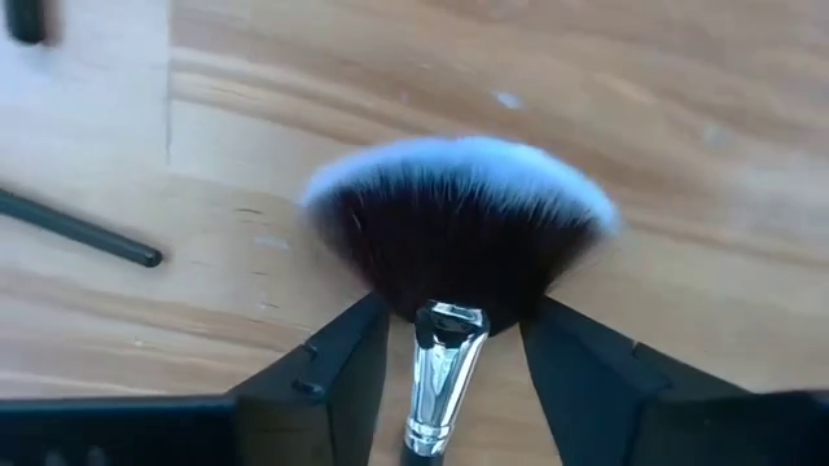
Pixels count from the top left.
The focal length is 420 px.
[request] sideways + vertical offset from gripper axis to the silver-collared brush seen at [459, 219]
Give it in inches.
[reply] Shift 0.1 in left and 1.1 in up.
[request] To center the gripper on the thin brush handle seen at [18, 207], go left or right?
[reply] Left, I think.
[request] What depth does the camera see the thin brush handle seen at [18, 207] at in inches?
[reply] Roughly 3.6 in.
